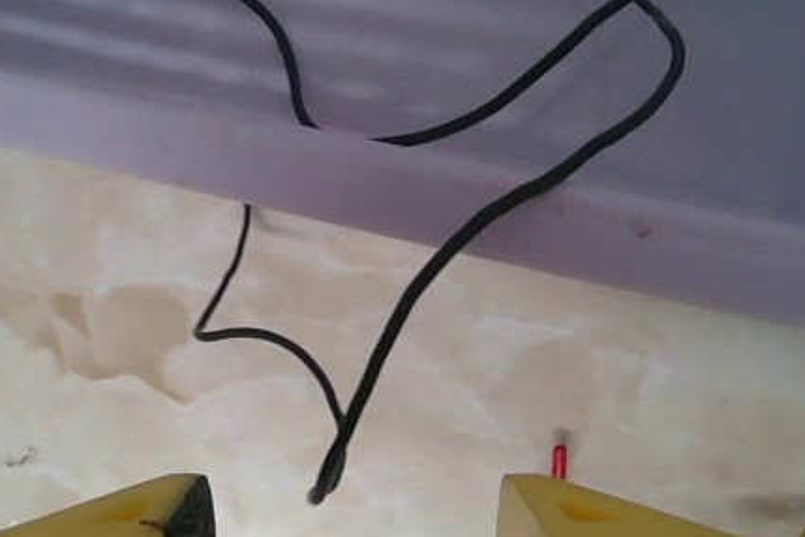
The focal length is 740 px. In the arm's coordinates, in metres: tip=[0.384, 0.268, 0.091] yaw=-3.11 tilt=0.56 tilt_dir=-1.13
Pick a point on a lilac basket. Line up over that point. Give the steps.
Lilac basket: pixel (798, 245)
Spot straight below the gripper: (436, 403)
Gap right in the image ≈ 0.051 m
Gap up in the image ≈ 0.033 m
Image right, in the arm's axes = (cos(yaw), sin(yaw)) = (cos(-3.11), sin(-3.11)) = (-1.000, -0.032)
Image up, in the arm's axes = (-sin(yaw), cos(yaw)) = (0.032, -1.000)
Move = gap right × image right + gap up × image up = 0.051 × (-1.000, -0.032) + 0.033 × (0.032, -1.000) = (-0.050, -0.035) m
Goal = tip + move = (0.384, 0.268) + (-0.050, -0.035) = (0.334, 0.233) m
Length of the move = √((-0.050)² + (-0.035)²) = 0.061 m
Already lined up (within 0.02 m)? 0.061 ≥ 0.02, so no
